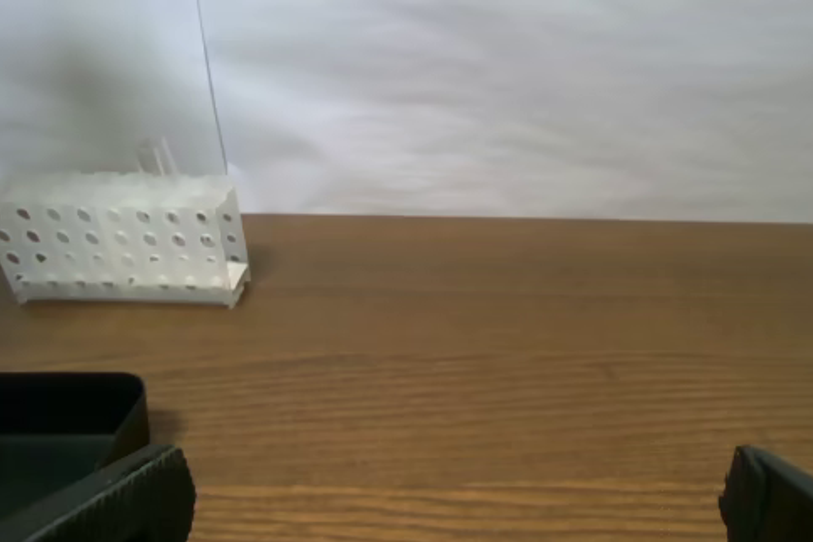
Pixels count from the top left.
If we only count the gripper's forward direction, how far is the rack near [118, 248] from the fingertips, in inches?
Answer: 12.8
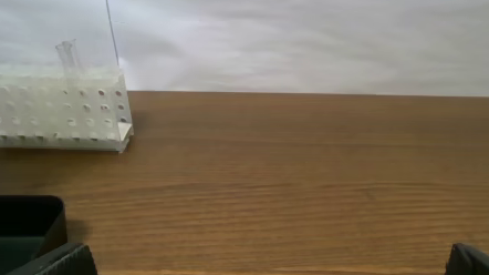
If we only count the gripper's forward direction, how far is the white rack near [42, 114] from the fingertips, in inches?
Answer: 12.8
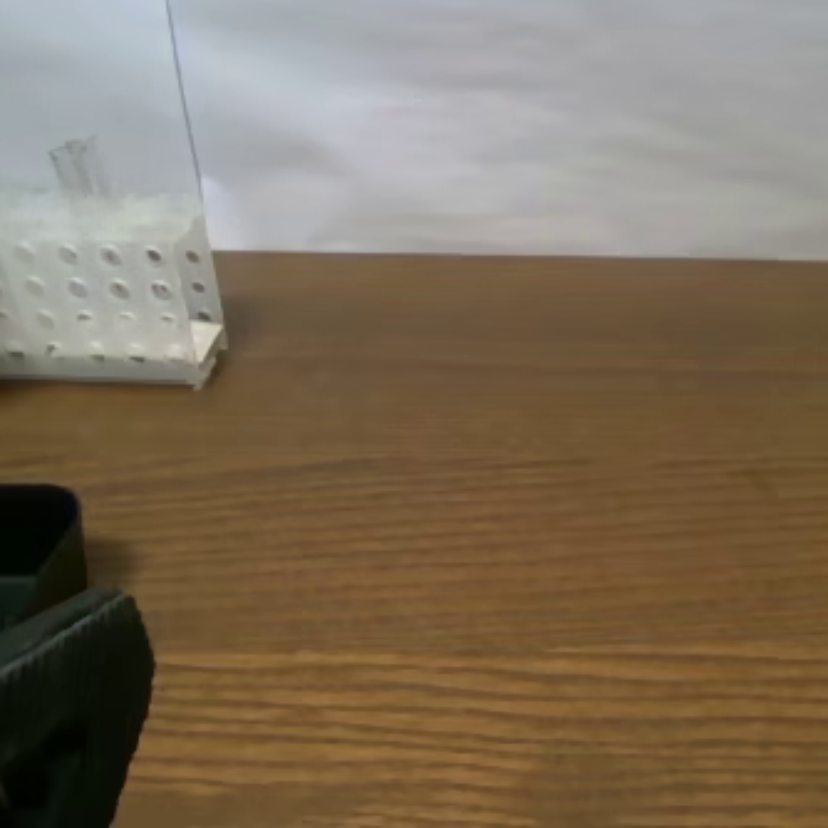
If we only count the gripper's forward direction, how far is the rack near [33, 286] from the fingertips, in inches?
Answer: 12.7
